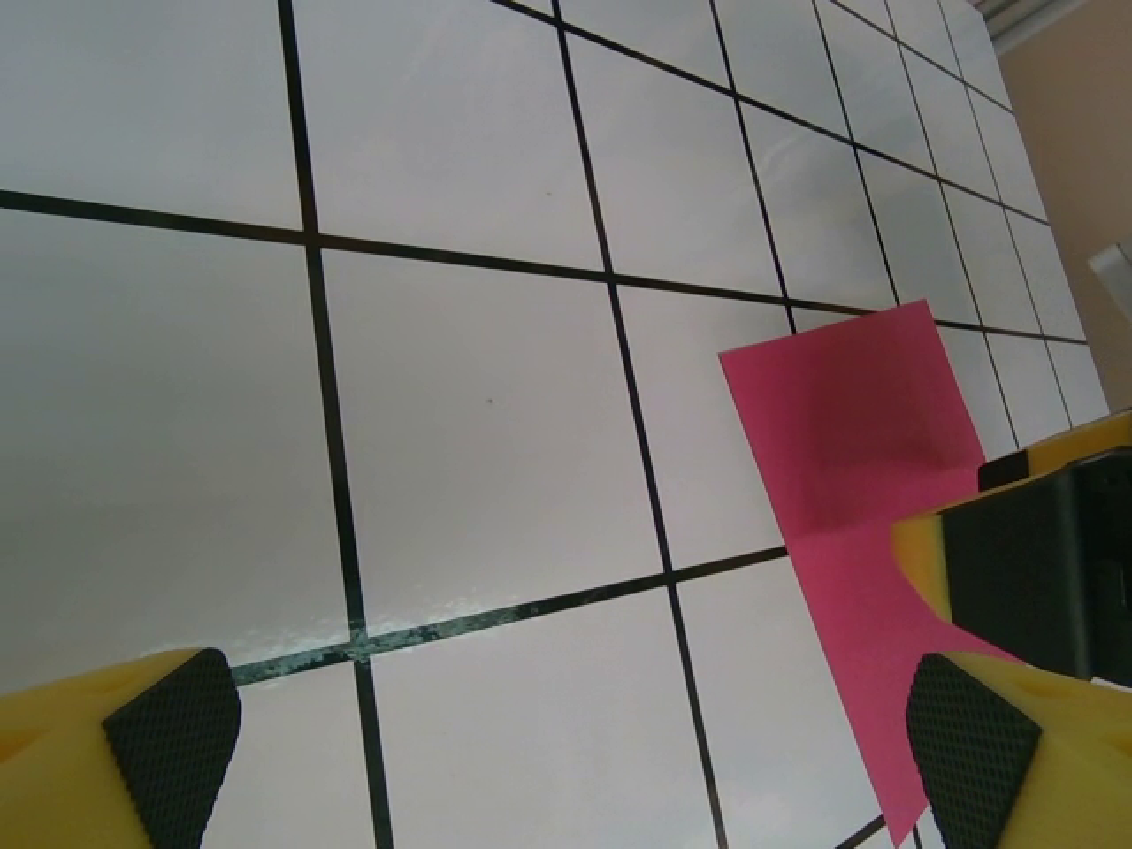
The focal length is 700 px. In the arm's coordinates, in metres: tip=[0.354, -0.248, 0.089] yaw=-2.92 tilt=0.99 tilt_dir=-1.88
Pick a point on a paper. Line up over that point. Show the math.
Paper: pixel (858, 428)
Spot straight below the gripper: (350, 681)
Offset right in the image ≈ 0.215 m
Offset up in the image ≈ 0.103 m
Image right, in the arm's axes = (cos(yaw), sin(yaw)) = (cos(-2.92), sin(-2.92)) = (-0.976, -0.220)
Image up, in the arm's axes = (-sin(yaw), cos(yaw)) = (0.220, -0.976)
Move = offset right × image right + offset up × image up = 0.215 × (-0.976, -0.220) + 0.103 × (0.220, -0.976) = (-0.187, -0.148) m
New position = tip + move = (0.354, -0.248) + (-0.187, -0.148) = (0.167, -0.396) m
Distance to move = √((-0.187)² + (-0.148)²) = 0.238 m
Lined up before moving (within 0.02 m)? 0.238 ≥ 0.02, so no
